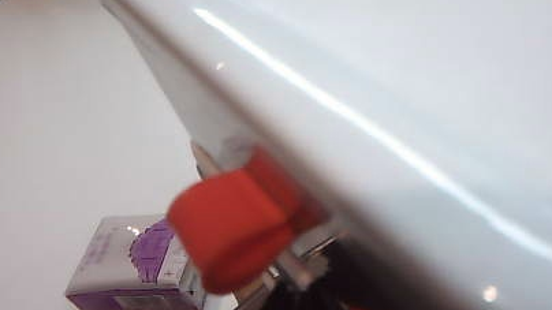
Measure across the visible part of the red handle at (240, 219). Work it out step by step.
Real span ≈ 1.6 cm
Endpoints: (209, 178), (273, 261)
Apparent span = √((273 - 209)² + (261 - 178)²) = 105 px
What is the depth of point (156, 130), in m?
0.500
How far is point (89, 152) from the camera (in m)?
0.499
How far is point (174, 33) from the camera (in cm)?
9.0
